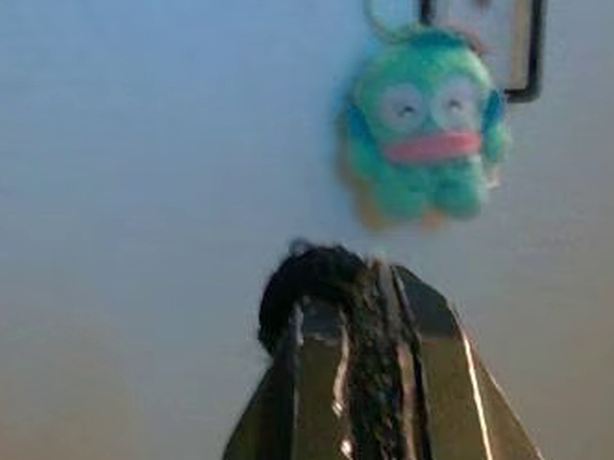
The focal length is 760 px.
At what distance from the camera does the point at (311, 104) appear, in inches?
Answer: 15.8 in
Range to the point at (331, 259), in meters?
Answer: 0.107 m
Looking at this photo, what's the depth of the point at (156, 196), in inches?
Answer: 15.1 in
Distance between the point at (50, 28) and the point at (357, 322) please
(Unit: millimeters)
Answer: 288 mm
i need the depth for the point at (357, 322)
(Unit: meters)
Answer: 0.094 m
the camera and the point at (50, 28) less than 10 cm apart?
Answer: no
